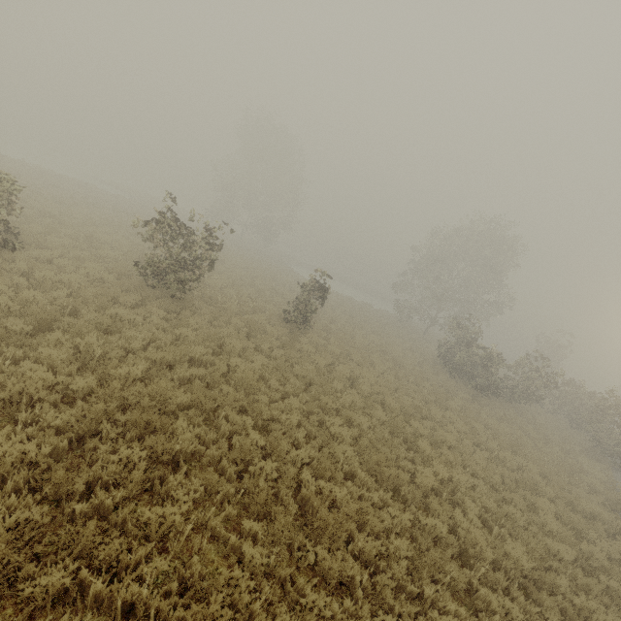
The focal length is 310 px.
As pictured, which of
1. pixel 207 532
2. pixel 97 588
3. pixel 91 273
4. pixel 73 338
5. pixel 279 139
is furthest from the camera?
pixel 279 139

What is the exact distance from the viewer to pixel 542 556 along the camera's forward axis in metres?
6.98

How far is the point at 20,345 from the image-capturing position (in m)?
7.00

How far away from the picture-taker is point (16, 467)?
4438 mm

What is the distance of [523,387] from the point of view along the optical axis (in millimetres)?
20953

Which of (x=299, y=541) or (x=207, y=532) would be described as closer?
(x=207, y=532)

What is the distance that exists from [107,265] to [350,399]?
11.6m

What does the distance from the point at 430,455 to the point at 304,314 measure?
876 cm

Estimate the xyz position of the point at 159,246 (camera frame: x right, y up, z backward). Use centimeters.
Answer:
(-529, 223, -1088)

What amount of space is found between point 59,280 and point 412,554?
12478 mm

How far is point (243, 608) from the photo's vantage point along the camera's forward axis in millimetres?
3975

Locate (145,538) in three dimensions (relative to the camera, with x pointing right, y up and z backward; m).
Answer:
(-2.38, -3.27, -4.46)

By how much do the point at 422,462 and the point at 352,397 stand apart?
3.08 m

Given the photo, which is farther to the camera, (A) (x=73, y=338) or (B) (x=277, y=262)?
(B) (x=277, y=262)

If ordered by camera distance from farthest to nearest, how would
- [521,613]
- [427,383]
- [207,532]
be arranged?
[427,383], [521,613], [207,532]

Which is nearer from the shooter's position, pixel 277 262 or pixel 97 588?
pixel 97 588

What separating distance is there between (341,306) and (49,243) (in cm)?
2253

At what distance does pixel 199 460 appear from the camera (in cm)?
617

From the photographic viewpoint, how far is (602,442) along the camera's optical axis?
715 inches

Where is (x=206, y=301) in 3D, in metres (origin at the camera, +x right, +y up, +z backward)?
(-4.92, 0.43, -14.63)

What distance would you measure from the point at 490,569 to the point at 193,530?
5.94 metres

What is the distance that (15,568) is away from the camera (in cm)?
339

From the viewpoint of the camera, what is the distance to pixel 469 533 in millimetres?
7398
